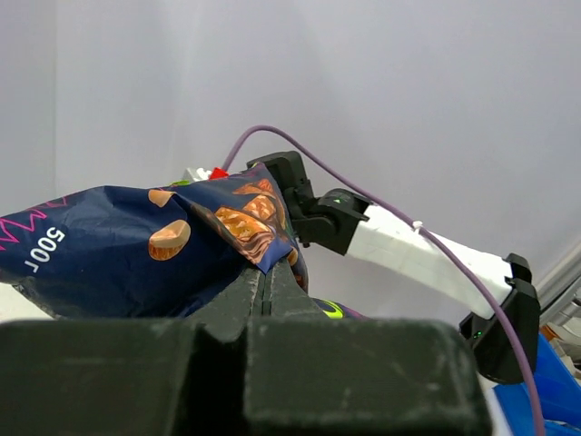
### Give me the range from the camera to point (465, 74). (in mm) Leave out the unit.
560

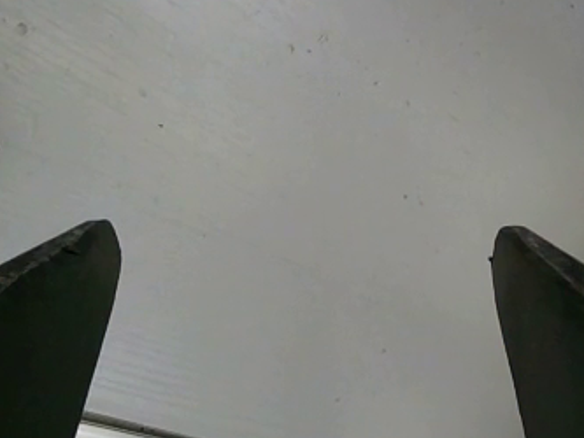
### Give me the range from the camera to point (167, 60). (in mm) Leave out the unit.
302

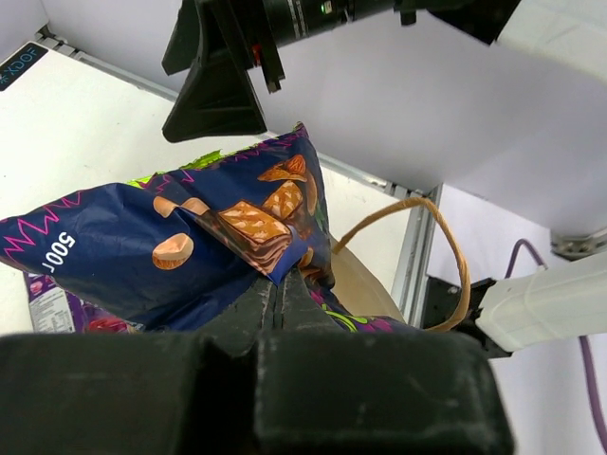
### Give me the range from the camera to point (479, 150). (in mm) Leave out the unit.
587

